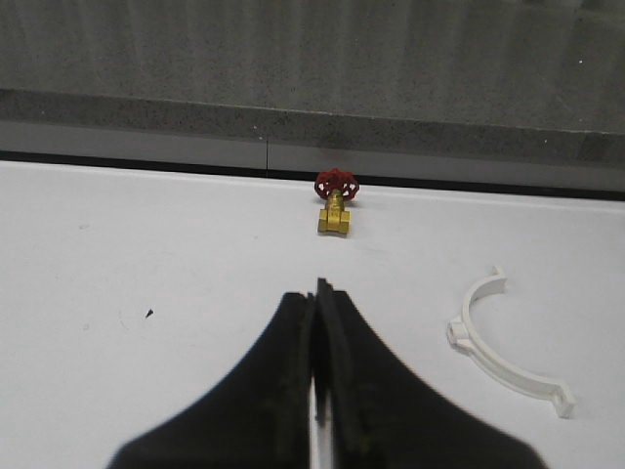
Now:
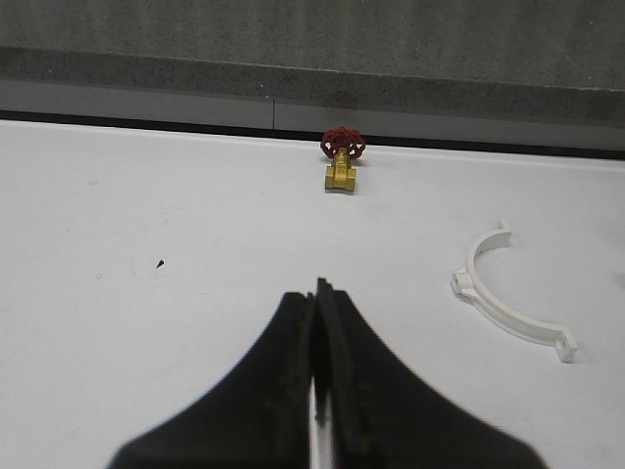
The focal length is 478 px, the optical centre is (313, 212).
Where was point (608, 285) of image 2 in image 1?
[605, 334]
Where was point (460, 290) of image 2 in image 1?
[455, 341]
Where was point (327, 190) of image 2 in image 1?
[320, 233]
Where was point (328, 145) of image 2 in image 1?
[322, 186]
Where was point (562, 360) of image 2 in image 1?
[560, 415]
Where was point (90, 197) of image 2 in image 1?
[79, 242]
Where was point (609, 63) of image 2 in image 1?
[600, 104]
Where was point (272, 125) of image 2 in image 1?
[266, 165]
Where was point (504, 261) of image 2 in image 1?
[499, 308]
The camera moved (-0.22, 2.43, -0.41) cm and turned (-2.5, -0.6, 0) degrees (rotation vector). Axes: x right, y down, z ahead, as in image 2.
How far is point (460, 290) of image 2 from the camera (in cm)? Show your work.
Same point in image 1: (455, 341)
Lens distortion: small
With the camera's turn undone = (455, 341) rotated by (2.5, 0.6, 0) degrees = (459, 319)
Shift in y = 319 - 290 = 29 px
Pixels from centre = 319 - 212 = 107 px
Depth = (focal length * move down - pixels from centre * move ahead) / shift = (478 * 2.43 - 107 * (-0.41)) / 29 = (1161.54 - (-43.87)) / 29 = 1205.41 / 29 = 41.6 cm
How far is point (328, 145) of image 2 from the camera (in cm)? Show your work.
Same point in image 1: (322, 186)
Lens distortion: small
With the camera's turn undone = (322, 186) rotated by (2.5, 0.6, 0) degrees = (327, 165)
Shift in y = 165 - 145 = 20 px
Pixels from centre = 165 - 212 = -47 px
Depth = (focal length * move down - pixels from centre * move ahead) / shift = (478 * 2.43 - (-47) * (-0.41)) / 20 = (1161.54 - 19.27) / 20 = 1142.27 / 20 = 57.1 cm
